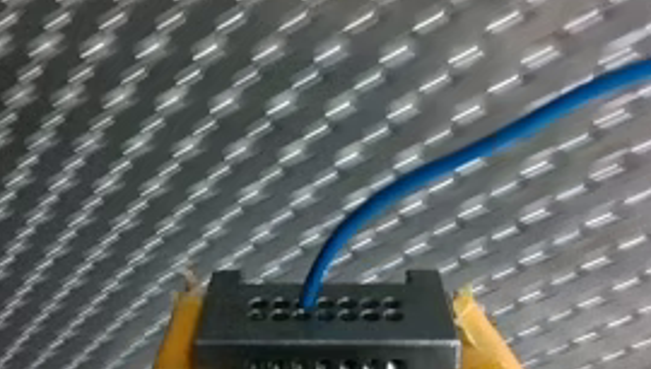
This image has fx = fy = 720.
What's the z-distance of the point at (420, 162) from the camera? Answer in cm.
24.0 cm or so.
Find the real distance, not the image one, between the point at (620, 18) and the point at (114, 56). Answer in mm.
Best guess: 155 mm.
